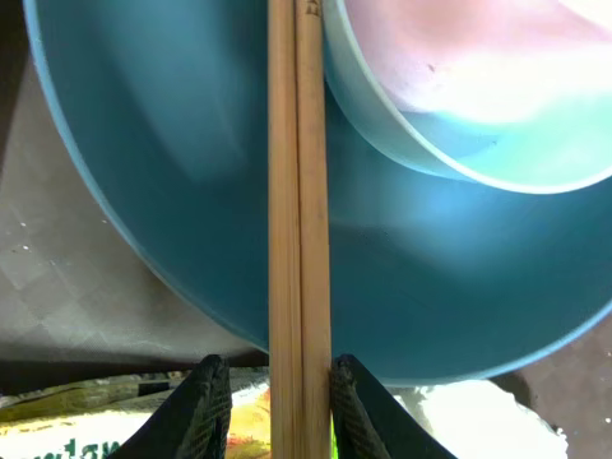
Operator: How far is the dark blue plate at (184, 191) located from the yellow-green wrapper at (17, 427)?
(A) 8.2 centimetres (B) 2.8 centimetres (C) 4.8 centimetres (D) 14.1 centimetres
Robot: A
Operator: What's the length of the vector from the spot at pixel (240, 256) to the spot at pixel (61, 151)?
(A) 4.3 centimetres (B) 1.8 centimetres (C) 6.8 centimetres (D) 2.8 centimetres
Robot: C
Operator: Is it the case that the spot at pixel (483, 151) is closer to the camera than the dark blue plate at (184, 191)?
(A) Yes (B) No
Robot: B
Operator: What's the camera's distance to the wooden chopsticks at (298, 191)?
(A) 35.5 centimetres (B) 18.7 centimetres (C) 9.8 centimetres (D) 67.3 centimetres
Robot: C
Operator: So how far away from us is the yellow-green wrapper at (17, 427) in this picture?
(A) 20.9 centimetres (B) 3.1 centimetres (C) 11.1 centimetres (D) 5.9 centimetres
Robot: C
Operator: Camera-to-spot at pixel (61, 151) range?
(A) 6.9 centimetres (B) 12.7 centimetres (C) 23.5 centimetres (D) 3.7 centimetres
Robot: B
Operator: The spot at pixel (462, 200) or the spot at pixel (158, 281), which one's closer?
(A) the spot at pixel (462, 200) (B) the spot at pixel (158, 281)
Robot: B
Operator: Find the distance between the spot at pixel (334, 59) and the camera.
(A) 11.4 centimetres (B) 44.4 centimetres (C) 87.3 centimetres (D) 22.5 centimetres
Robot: A
